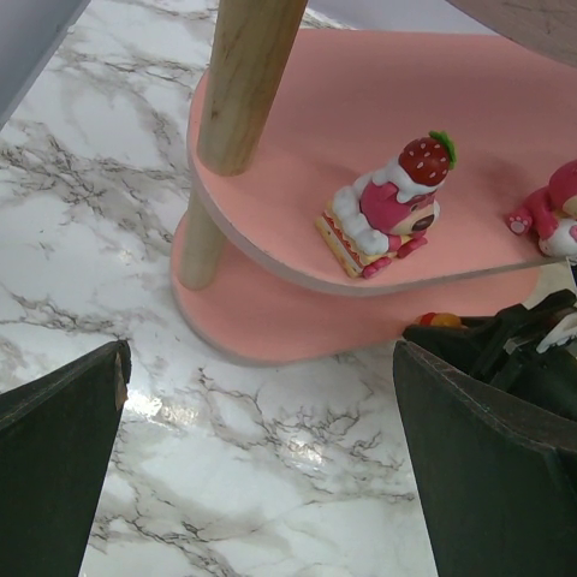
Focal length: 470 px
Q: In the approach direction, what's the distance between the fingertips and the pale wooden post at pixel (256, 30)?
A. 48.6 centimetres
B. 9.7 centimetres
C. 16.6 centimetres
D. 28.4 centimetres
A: B
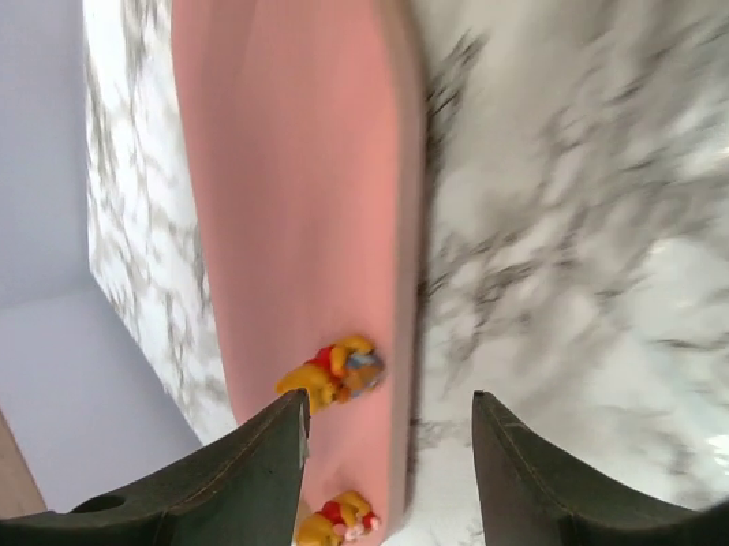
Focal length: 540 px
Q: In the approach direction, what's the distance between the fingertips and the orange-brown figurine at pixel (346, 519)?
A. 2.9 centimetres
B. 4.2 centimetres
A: B
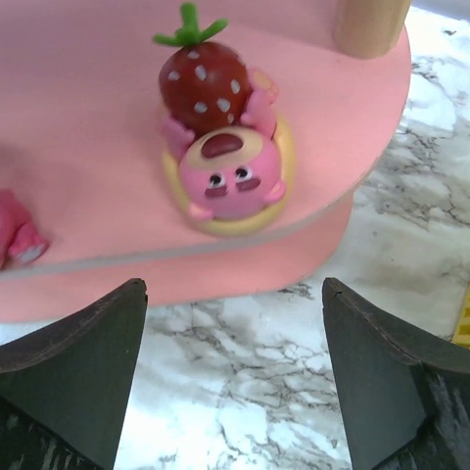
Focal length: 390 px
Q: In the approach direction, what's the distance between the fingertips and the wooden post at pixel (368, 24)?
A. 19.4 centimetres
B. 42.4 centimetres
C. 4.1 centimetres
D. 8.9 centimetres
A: D
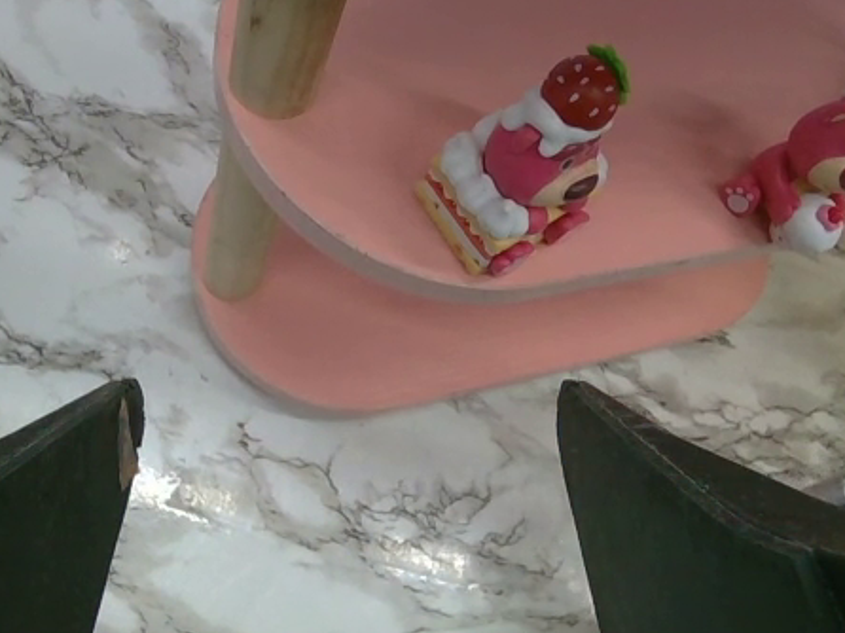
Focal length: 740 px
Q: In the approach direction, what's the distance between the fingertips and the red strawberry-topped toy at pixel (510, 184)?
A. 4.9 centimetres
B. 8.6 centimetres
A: B
